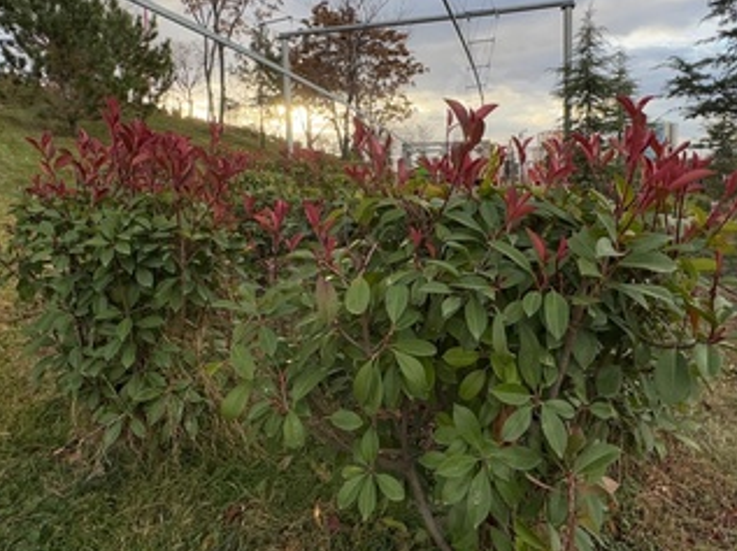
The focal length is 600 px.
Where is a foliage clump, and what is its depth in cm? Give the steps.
Pixel: (122, 273)
Edges: (112, 101), (131, 440)
Span in the image = sqrt((131 - 112)^2 + (440 - 101)^2) = 340 px
Real span ≈ 128.7 cm
Distance from the camera = focal length * real span / span in the image = 600 * 128.7 / 340 = 227.1 cm
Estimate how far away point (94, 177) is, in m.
2.296
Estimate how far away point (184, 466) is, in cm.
230.4
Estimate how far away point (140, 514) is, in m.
2.177
